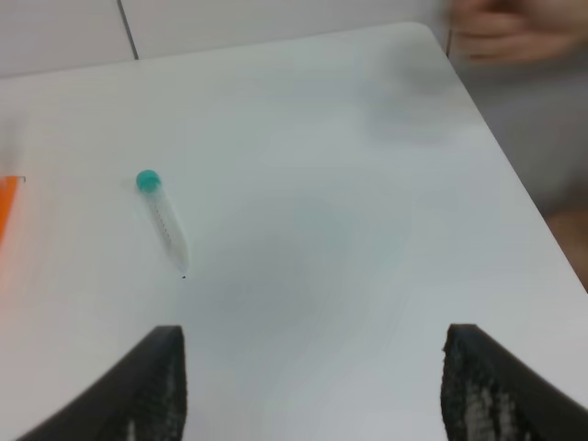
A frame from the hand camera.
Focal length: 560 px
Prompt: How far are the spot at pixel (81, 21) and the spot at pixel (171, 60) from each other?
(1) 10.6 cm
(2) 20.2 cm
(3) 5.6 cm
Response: (1) 10.6 cm

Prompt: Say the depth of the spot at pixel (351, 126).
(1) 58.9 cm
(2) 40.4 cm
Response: (1) 58.9 cm

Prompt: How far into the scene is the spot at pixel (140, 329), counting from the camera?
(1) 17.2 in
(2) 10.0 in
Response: (1) 17.2 in

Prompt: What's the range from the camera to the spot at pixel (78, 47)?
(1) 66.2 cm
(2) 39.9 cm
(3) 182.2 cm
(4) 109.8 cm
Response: (1) 66.2 cm

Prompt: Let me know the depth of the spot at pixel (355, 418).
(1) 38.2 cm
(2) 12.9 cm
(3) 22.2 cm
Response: (1) 38.2 cm

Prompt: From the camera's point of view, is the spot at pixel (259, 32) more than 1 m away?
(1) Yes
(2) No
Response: (2) No

